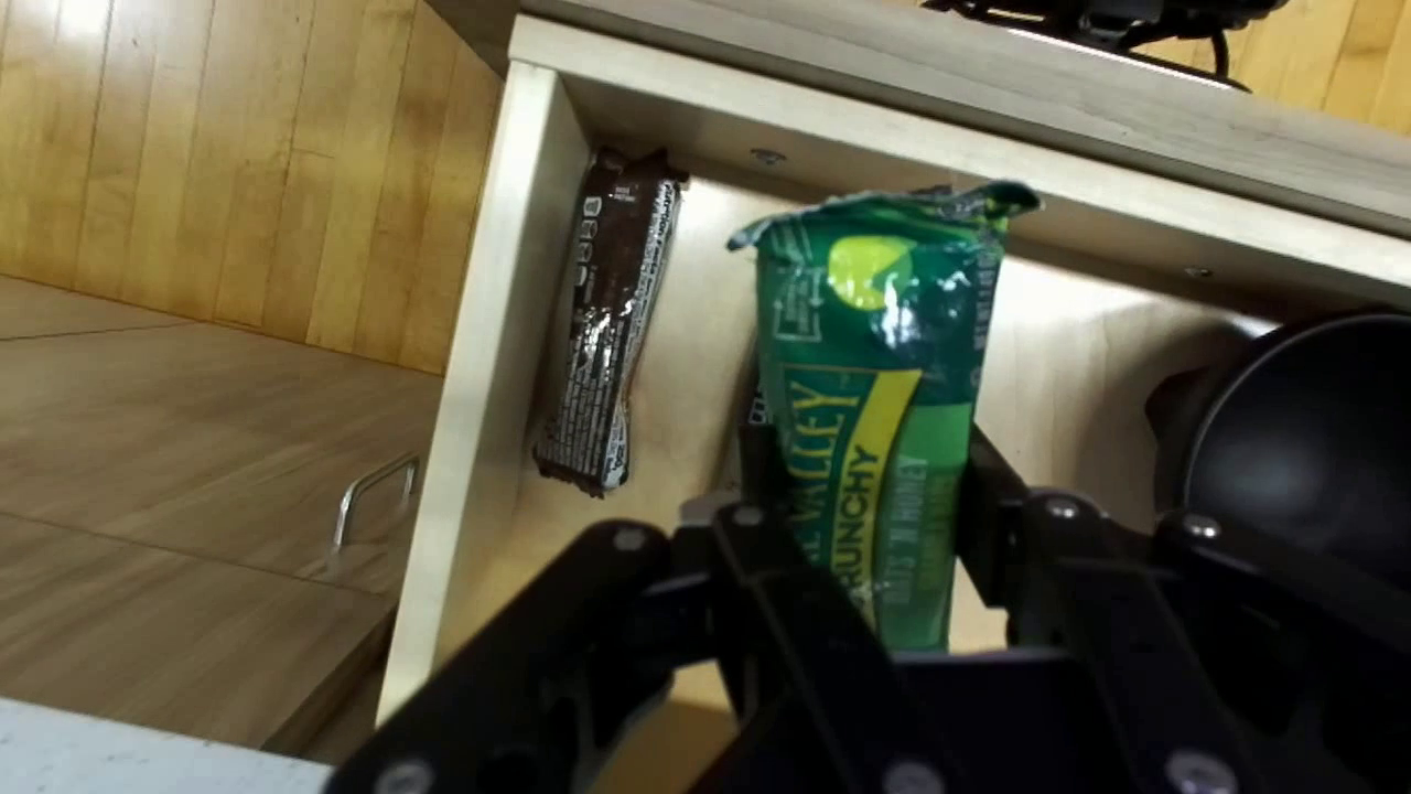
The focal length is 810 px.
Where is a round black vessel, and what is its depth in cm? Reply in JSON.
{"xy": [1312, 442], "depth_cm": 29.9}
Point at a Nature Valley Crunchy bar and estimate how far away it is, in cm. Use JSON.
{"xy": [881, 420], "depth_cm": 14.6}
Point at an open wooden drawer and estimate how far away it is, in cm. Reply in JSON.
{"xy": [469, 364], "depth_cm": 23.5}
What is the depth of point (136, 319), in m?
0.88
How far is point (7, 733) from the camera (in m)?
0.19
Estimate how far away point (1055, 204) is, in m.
0.24
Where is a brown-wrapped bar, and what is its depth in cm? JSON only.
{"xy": [607, 320], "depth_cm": 29.5}
